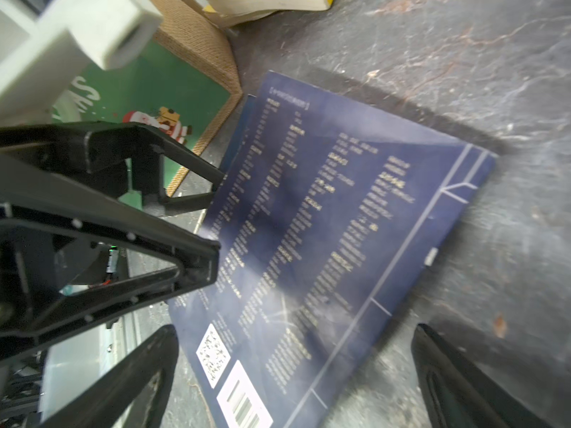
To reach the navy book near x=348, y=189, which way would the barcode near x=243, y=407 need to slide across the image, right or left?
right
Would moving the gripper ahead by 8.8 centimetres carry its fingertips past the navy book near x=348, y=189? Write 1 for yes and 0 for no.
1
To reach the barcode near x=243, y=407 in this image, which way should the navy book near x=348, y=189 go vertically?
down
